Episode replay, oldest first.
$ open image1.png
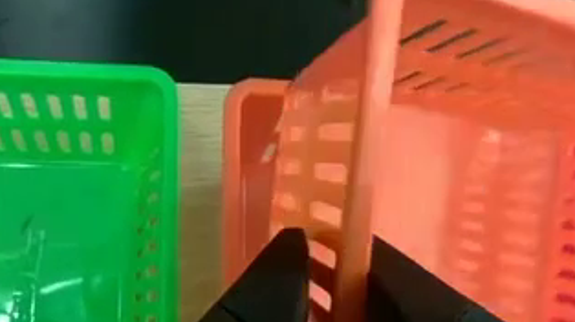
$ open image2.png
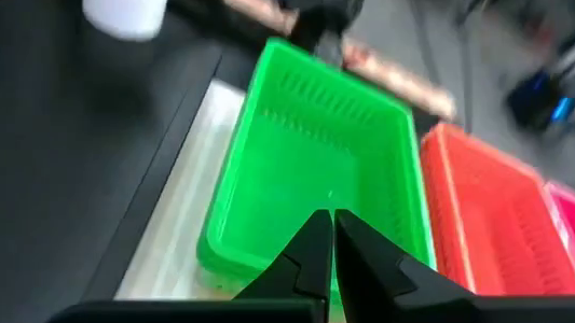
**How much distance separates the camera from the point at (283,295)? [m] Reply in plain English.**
Close to 0.062 meters.

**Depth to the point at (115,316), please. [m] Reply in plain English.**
Roughly 0.039 meters from the viewpoint.

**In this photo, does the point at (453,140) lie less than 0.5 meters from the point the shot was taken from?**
Yes

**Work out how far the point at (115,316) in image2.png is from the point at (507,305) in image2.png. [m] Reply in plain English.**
About 0.042 meters apart.

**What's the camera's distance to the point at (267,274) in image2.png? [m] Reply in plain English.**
Its depth is about 0.071 meters.

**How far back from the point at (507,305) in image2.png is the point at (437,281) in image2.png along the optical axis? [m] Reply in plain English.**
It's 0.027 meters farther away.

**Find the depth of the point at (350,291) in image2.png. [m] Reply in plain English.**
Around 0.087 meters.

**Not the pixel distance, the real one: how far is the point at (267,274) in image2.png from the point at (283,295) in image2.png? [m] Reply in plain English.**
Around 0.009 meters.

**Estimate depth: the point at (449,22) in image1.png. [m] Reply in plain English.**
Depth: 0.115 meters.

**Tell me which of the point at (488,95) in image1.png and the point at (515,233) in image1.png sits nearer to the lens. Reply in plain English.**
It's the point at (488,95) in image1.png.

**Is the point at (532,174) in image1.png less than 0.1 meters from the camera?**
No

